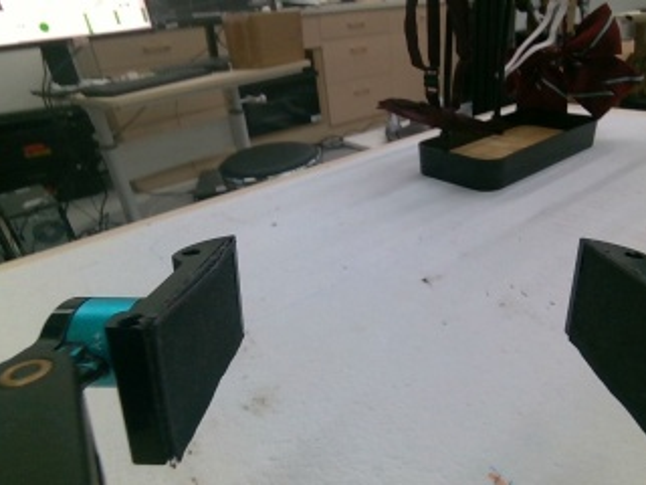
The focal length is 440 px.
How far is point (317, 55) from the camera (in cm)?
271.7
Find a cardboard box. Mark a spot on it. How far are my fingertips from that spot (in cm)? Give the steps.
Where the fingertips would meet: pixel (399, 271), depth ≈ 11.4 cm
Cardboard box: pixel (261, 35), depth ≈ 152.6 cm
Forward = object depth - fingertip depth = 152.6 - 11.4 = 141.2 cm
Right of the fingertips ≈ -36.1 cm
Down from the fingertips ≈ -73.2 cm
Straight-line distance = √(forward² + right² + down²) = √(141.2² + (-36.1)² + (-73.2)²) = 163.1 cm
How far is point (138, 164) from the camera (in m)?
1.75
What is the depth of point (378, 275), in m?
0.29
